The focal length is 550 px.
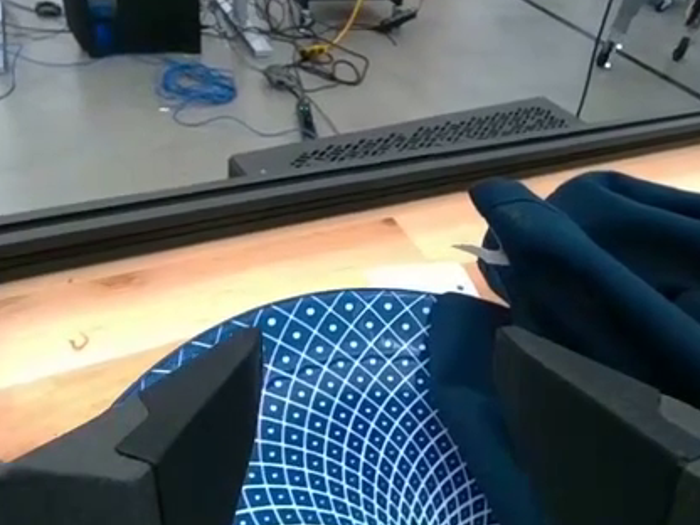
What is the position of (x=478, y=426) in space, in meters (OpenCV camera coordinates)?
(0.042, 0.054, 0.180)

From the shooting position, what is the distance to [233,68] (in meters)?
2.24

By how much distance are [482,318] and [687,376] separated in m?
0.07

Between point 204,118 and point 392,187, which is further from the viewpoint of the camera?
point 204,118

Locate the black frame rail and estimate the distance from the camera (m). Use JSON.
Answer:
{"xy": [125, 219], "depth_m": 0.245}

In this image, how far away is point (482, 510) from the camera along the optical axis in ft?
0.57

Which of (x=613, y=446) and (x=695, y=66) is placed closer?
(x=613, y=446)

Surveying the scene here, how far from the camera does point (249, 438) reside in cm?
9.4

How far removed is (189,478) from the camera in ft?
0.21

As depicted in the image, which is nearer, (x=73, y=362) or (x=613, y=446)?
(x=613, y=446)

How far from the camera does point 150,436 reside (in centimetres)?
6.2

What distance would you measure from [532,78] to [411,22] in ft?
2.41

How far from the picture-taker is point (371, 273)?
0.872 ft

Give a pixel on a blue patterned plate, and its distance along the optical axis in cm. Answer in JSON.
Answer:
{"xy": [327, 391], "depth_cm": 19.6}

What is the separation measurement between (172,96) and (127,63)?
13.38 inches

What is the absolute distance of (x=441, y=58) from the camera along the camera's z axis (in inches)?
102.06

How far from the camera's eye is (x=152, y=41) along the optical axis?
87.08 inches

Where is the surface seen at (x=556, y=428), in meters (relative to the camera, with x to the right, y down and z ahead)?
(0.032, 0.025, 0.085)

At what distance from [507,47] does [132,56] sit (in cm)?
182.9
